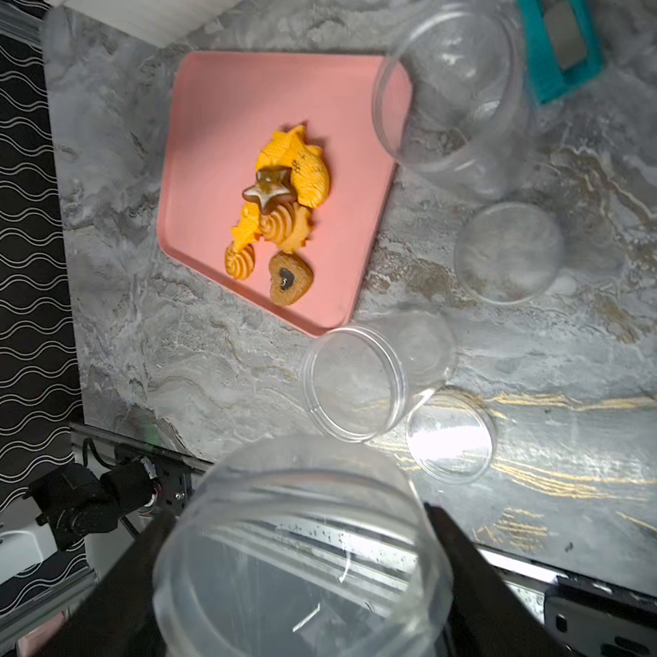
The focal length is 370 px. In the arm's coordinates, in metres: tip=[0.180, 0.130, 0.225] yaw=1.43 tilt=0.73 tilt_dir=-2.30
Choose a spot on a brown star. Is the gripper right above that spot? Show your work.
Brown star: pixel (272, 190)
Spot straight below the gripper: (481, 375)
Error right in the picture ~ -0.168 m
Error up in the picture ~ 0.139 m
Picture right, in the arm's axes = (cos(yaw), sin(yaw)) = (cos(1.43), sin(1.43)) = (0.140, 0.990)
Picture up, in the arm's axes = (-sin(yaw), cos(yaw)) = (-0.990, 0.140)
Move = error right * picture right + error up * picture up = -0.168 * (0.140, 0.990) + 0.139 * (-0.990, 0.140) = (-0.161, -0.147) m
Goal = tip + move = (0.180, 0.130) + (-0.161, -0.147) = (0.019, -0.017) m
Distance to move = sqrt((-0.161)**2 + (-0.147)**2) = 0.218 m
Lined up (within 0.02 m)? 0.218 >= 0.02, so no
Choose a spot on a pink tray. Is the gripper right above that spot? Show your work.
Pink tray: pixel (229, 110)
Spot straight below the gripper: (481, 375)
Error right in the picture ~ -0.260 m
Error up in the picture ~ 0.236 m
Picture right, in the arm's axes = (cos(yaw), sin(yaw)) = (cos(1.43), sin(1.43)) = (0.140, 0.990)
Picture up, in the arm's axes = (-sin(yaw), cos(yaw)) = (-0.990, 0.140)
Move = error right * picture right + error up * picture up = -0.260 * (0.140, 0.990) + 0.236 * (-0.990, 0.140) = (-0.270, -0.224) m
Goal = tip + move = (0.180, 0.130) + (-0.270, -0.224) = (-0.090, -0.094) m
Distance to move = sqrt((-0.270)**2 + (-0.224)**2) = 0.351 m
Lined up (within 0.02 m)? 0.351 >= 0.02, so no
